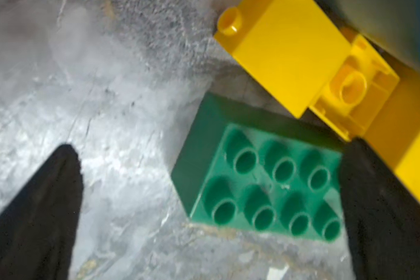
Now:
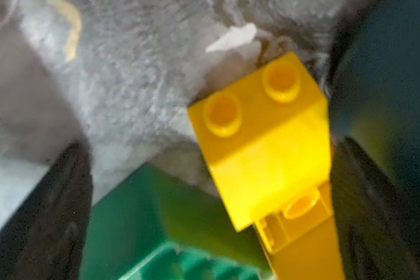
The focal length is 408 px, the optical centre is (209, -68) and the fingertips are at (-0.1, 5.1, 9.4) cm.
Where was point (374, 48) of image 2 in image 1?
out of view
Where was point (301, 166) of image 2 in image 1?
[316, 45]
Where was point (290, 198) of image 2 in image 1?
[331, 80]
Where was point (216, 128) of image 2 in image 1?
[226, 30]
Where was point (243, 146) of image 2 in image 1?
[248, 32]
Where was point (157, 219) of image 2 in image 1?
[223, 120]
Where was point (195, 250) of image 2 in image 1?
[261, 132]
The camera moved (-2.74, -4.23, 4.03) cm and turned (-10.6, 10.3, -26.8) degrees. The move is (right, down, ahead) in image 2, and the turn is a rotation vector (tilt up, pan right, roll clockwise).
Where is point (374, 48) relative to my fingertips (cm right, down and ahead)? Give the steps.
In image 1: out of view, so can't triangulate
Depth ~ 9.8 cm
Right of the camera ~ 4.0 cm
Down from the camera ~ 2.6 cm
Offset = (right, down, depth) - fingertips = (4.0, 2.6, 9.8) - (-0.1, 5.1, 9.4) = (4.1, -2.5, 0.4) cm
Between the fingers? no
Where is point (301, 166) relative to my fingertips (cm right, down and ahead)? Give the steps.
In image 1: (316, 45)
Lens distortion: small
Without the rotation = (316, 45) rotated by (10.6, -10.3, 26.8) degrees = (199, -15)
Parallax in y = -15 - 166 = -181 px
Pixels from centre = -15 - (-68) = 53 px
Depth = (focal length * move down - pixels from centre * move ahead) / parallax = (408 * (-4.23) - 53 * 4.03) / (-181) = (-1725.84 - 213.59) / (-181) = -1939.43 / (-181) = 10.7 cm
Right of the camera ~ 2.4 cm
Down from the camera ~ 5.7 cm
Offset = (right, down, depth) - fingertips = (2.4, 5.7, 10.7) - (-0.1, 5.1, 9.4) = (2.5, 0.6, 1.3) cm
Between the fingers? maybe
